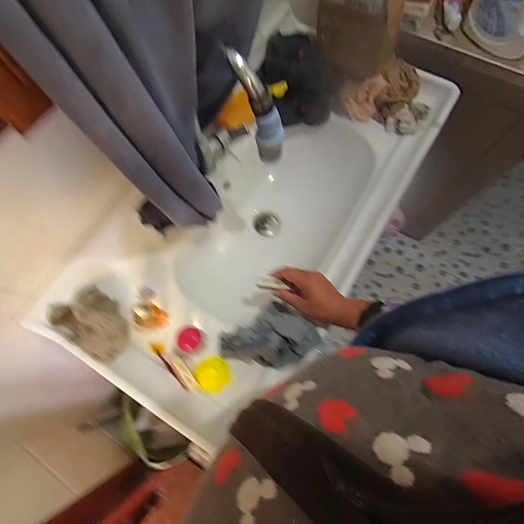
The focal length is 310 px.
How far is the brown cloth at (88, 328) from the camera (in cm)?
57.5
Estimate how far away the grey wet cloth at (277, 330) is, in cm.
56.1
